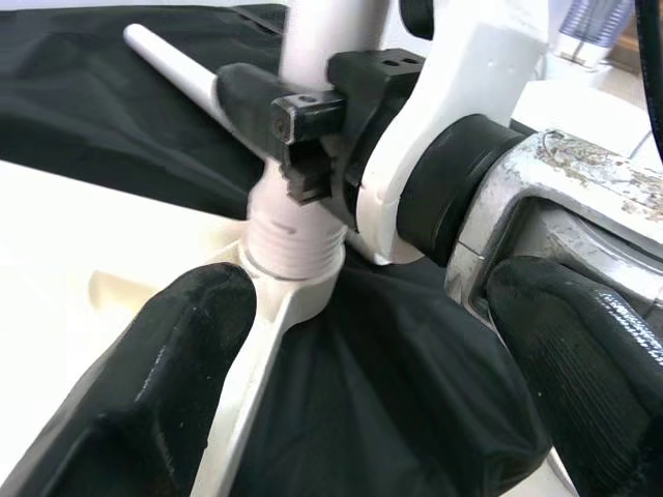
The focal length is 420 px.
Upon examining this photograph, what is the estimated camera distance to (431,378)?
0.696 feet

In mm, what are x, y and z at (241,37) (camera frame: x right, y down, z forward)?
(-120, -270, 535)

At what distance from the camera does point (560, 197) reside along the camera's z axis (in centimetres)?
9.4

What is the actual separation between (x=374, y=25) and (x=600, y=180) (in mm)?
90

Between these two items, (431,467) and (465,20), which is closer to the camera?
(465,20)

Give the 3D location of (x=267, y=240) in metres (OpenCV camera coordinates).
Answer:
(-0.033, -0.004, 0.202)

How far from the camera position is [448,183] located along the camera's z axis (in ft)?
0.357

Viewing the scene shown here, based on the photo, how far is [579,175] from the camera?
0.315ft

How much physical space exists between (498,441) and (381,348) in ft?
0.231

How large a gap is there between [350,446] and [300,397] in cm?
3.1

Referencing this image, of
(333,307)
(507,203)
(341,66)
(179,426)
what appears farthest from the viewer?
(333,307)

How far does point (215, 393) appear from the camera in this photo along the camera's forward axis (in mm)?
80

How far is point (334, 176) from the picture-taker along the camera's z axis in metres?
0.136

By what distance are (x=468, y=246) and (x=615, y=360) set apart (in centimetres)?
5.2

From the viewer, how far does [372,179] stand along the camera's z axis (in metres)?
0.118

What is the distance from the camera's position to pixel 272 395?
0.197 metres

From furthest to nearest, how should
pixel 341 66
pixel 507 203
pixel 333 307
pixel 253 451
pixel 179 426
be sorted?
pixel 333 307 → pixel 253 451 → pixel 341 66 → pixel 507 203 → pixel 179 426

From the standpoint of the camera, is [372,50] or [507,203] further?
[372,50]

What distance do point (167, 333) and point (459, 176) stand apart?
0.257ft

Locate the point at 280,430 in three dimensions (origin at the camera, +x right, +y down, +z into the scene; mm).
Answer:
(-24, 80, 184)

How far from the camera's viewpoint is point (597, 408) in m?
0.063

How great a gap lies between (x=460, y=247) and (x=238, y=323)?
61 millimetres

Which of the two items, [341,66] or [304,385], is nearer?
[341,66]
